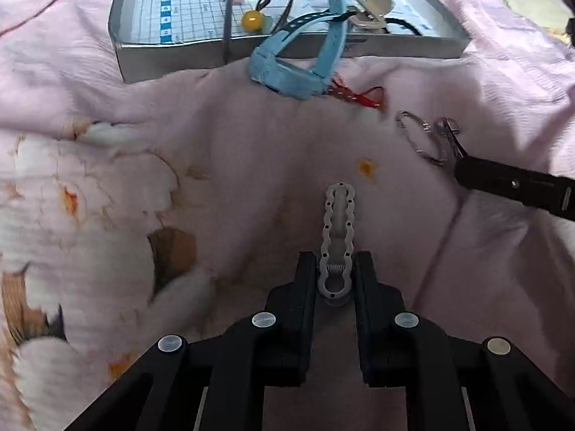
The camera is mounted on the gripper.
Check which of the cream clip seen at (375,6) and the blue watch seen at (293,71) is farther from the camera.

the cream clip

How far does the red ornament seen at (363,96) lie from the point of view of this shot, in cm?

approximately 21.1 centimeters

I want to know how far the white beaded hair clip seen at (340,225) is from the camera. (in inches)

approximately 5.1 inches

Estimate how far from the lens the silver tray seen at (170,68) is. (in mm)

approximately 177 millimeters

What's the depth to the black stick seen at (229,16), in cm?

approximately 19.0 centimeters

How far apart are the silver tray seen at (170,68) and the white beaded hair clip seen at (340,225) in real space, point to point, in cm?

approximately 15.5 centimeters

